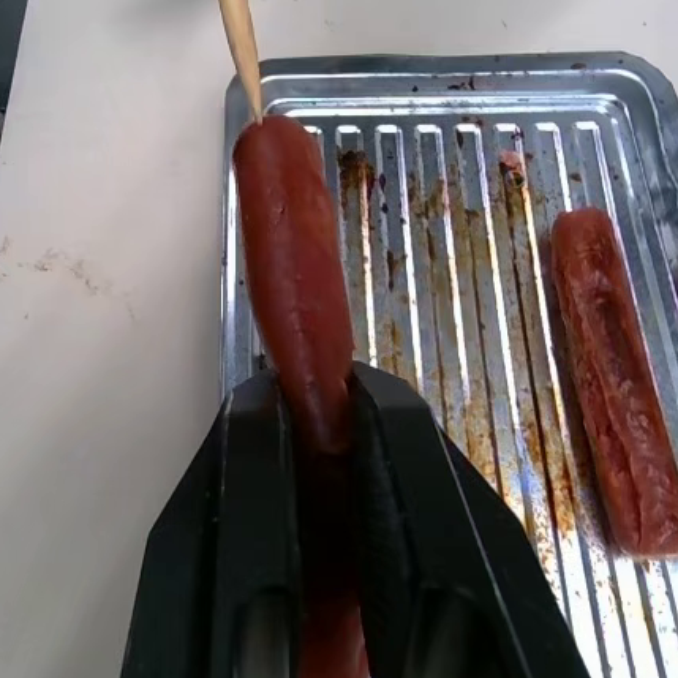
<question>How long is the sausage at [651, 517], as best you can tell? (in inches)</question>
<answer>I'd guess 3.7 in.</answer>
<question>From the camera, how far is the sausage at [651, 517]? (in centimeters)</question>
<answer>Depth: 15.0 cm.</answer>
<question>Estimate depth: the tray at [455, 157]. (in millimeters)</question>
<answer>About 198 mm from the camera.</answer>
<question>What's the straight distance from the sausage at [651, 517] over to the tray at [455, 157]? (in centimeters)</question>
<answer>Estimated: 11.7 cm.</answer>
